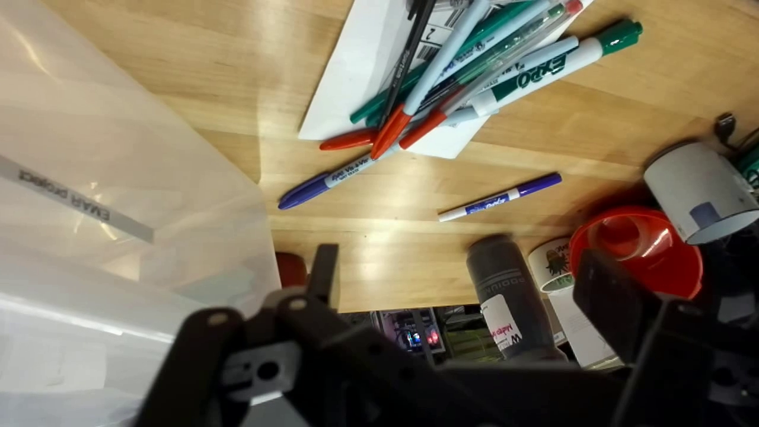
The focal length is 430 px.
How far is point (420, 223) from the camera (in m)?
0.510
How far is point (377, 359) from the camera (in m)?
0.086
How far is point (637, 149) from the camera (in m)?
0.479
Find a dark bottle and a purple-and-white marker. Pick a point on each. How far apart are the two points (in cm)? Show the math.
Dark bottle: pixel (504, 291), depth ≈ 54.8 cm
Purple-and-white marker: pixel (501, 197), depth ≈ 48.3 cm
Gap in the image plane ≈ 11.8 cm
Depth gap = 54.8 - 48.3 = 6.5 cm
Total distance = sqrt(gap in the image plane^2 + depth gap^2) = sqrt(11.8^2 + 6.5^2) = 13.5 cm
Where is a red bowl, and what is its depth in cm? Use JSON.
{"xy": [675, 261], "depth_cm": 55.3}
